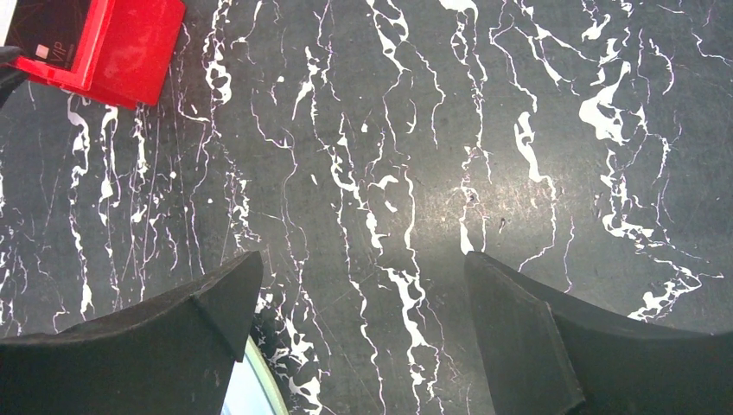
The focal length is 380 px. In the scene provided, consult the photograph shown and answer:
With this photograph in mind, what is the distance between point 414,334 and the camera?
0.944 feet

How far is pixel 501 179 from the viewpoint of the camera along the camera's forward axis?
0.28 m

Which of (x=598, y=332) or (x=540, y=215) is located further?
(x=540, y=215)

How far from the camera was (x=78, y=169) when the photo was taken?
38.1 centimetres

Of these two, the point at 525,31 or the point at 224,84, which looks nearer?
the point at 525,31

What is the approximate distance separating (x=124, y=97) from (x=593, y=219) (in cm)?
39.5

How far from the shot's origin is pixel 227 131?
0.34 m

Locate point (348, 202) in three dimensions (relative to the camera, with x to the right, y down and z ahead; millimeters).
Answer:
(-15, -7, 307)

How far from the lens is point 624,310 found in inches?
9.97

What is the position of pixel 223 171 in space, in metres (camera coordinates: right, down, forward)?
(-0.130, -0.036, 0.338)

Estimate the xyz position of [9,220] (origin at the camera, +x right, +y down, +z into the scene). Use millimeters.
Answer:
(-386, 9, 400)

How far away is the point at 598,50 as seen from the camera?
26.7 centimetres

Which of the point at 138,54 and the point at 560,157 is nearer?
the point at 560,157

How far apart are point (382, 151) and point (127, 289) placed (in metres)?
0.28

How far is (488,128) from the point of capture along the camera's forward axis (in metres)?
0.28

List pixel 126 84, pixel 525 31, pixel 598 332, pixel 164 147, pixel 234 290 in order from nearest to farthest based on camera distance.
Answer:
pixel 598 332, pixel 234 290, pixel 525 31, pixel 126 84, pixel 164 147

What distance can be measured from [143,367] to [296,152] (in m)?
0.26

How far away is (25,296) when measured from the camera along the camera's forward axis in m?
0.39

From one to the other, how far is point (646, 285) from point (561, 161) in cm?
10.1

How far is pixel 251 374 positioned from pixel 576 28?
0.35 m

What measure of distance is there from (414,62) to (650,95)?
169 millimetres

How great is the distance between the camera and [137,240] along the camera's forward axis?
0.36 m

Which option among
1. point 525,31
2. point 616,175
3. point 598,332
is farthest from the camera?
point 525,31
